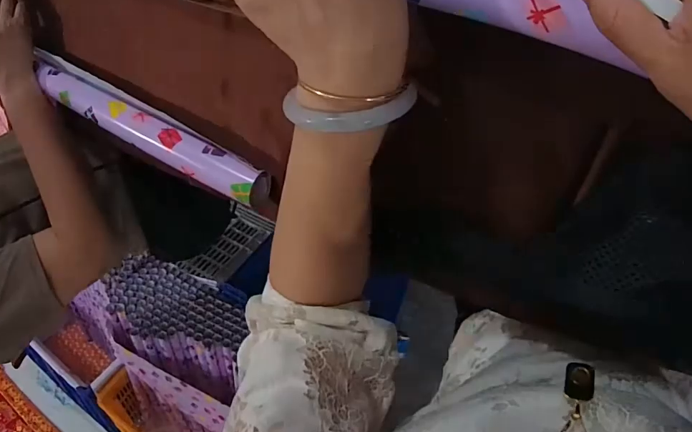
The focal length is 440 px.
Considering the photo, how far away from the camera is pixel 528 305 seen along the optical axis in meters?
0.310

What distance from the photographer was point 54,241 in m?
0.469

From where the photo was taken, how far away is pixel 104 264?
1.873 ft

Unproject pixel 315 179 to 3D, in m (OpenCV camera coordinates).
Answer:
(-0.016, -0.019, 0.231)

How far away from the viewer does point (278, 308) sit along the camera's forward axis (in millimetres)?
299

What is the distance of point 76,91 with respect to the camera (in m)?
0.396

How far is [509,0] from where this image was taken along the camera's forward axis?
182 millimetres

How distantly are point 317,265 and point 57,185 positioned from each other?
1.330 ft

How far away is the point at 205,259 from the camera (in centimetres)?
137.6

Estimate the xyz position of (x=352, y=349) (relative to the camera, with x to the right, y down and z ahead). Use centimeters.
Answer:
(0.4, 9.1, 28.8)

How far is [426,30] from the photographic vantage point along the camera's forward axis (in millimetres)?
243

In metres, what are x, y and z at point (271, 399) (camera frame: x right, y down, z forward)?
(-0.045, 0.112, 0.249)

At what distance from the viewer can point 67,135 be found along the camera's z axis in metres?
0.479
